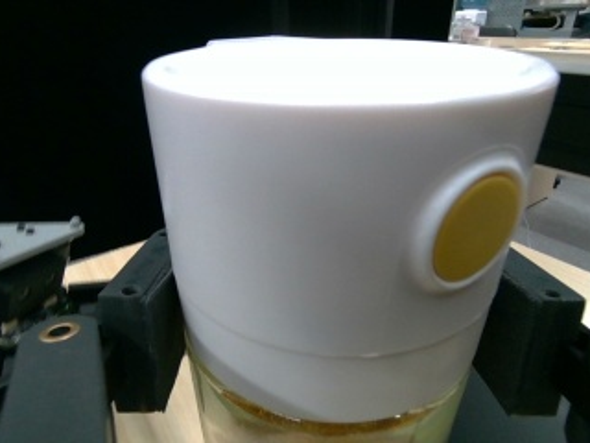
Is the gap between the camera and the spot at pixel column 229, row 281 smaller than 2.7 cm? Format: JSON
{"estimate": false}
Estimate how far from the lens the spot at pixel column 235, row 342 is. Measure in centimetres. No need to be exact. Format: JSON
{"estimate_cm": 6}
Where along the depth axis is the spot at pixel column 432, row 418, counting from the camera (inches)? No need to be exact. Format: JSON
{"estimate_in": 3}
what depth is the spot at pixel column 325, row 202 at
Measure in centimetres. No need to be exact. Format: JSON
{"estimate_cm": 5}
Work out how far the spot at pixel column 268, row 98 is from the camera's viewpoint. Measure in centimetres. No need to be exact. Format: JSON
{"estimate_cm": 4}
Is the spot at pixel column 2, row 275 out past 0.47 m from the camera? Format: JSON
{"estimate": false}
